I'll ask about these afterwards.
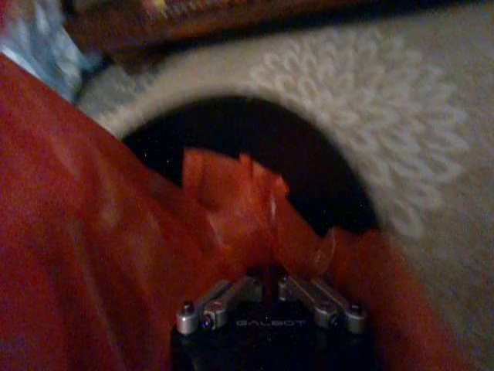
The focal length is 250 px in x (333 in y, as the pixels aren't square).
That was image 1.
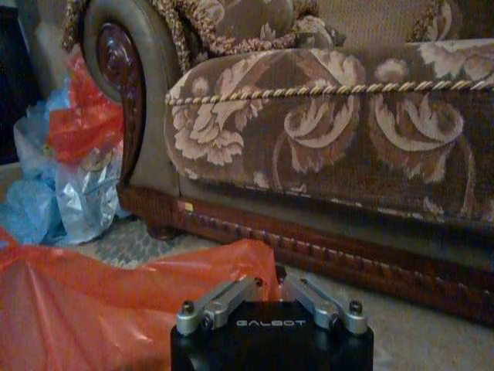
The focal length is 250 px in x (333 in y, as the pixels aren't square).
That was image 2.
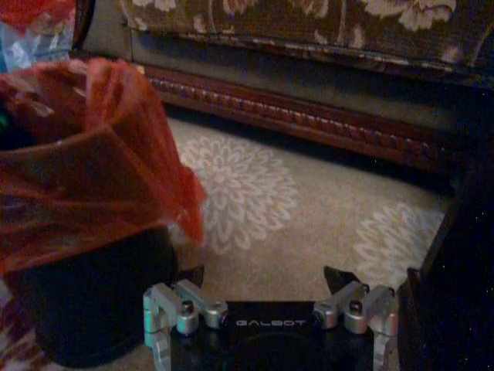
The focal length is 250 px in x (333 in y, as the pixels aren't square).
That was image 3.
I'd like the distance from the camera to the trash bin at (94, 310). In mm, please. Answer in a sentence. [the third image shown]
The trash bin at (94, 310) has a depth from the camera of 332 mm.
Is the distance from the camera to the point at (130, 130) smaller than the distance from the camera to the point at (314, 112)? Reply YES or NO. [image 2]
NO.
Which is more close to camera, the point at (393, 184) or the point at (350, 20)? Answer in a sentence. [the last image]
Of the point at (393, 184) and the point at (350, 20), the lower depth value goes to the point at (350, 20).
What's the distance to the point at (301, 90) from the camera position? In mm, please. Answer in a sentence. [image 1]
Seen from the camera, the point at (301, 90) lies at a depth of 539 mm.
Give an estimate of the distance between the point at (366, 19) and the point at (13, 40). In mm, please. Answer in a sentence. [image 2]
As the crow flies, the point at (366, 19) to the point at (13, 40) is 2089 mm.
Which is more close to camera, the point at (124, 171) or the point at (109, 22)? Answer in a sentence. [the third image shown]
Out of the point at (124, 171) and the point at (109, 22), closest to the camera is the point at (124, 171).
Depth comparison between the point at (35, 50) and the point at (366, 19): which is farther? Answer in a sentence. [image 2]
Seen from the camera, of the point at (35, 50) and the point at (366, 19) the further one is the point at (35, 50).
